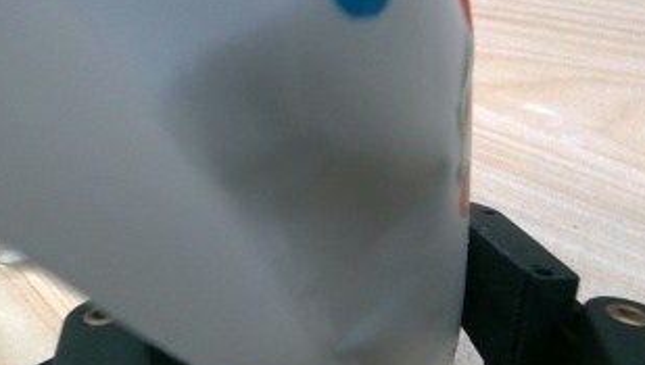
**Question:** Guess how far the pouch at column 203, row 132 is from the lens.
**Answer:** The pouch at column 203, row 132 has a depth from the camera of 4.8 cm.

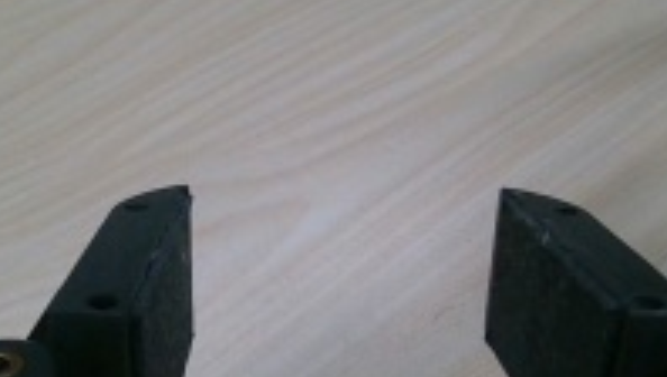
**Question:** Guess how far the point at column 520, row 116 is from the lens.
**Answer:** The point at column 520, row 116 has a depth from the camera of 28.1 cm.

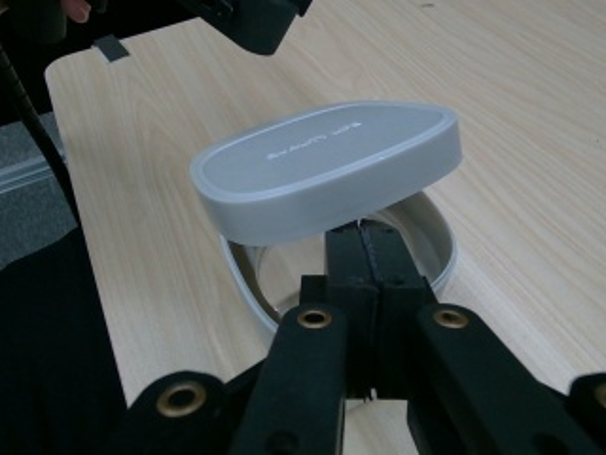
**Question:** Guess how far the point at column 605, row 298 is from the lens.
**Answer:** The point at column 605, row 298 has a depth from the camera of 22.7 cm.

